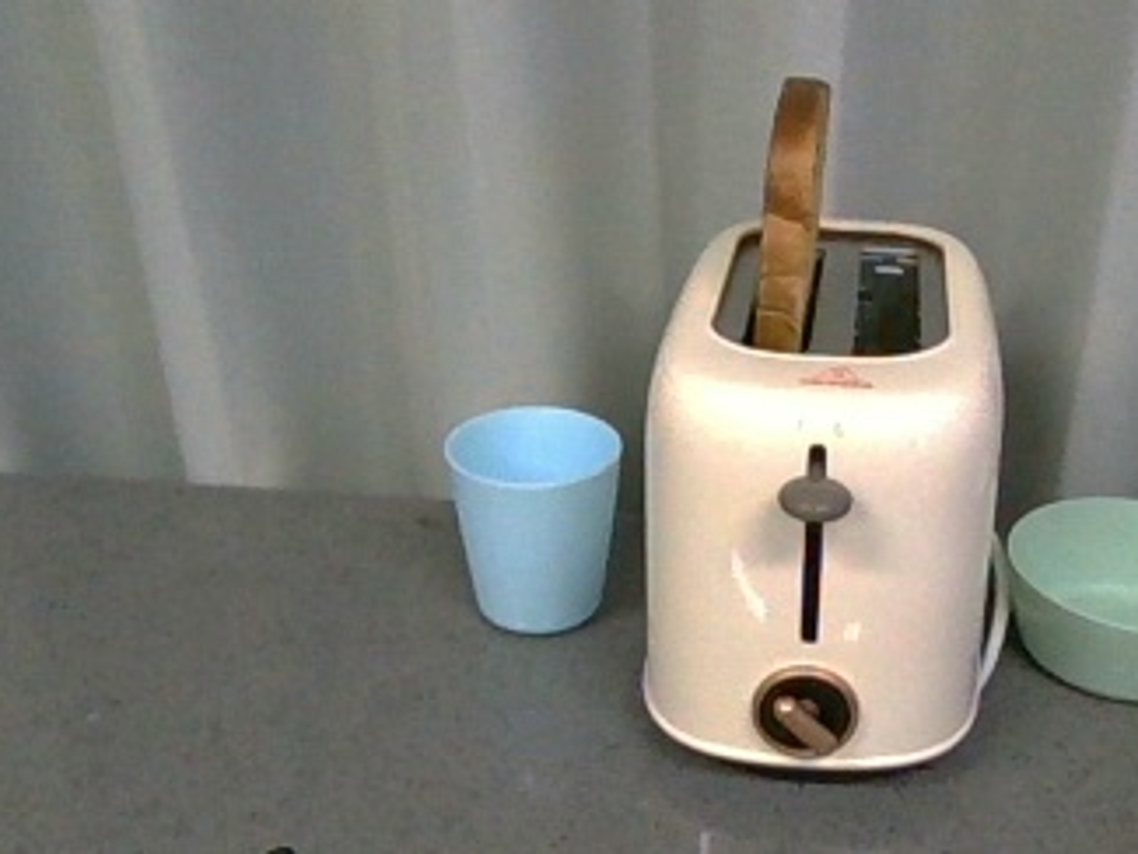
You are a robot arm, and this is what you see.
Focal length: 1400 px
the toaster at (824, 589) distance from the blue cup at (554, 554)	6.8 in
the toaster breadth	4.9 in
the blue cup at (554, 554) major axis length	4.3 in
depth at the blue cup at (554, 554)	24.7 in
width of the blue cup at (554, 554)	2.6 in
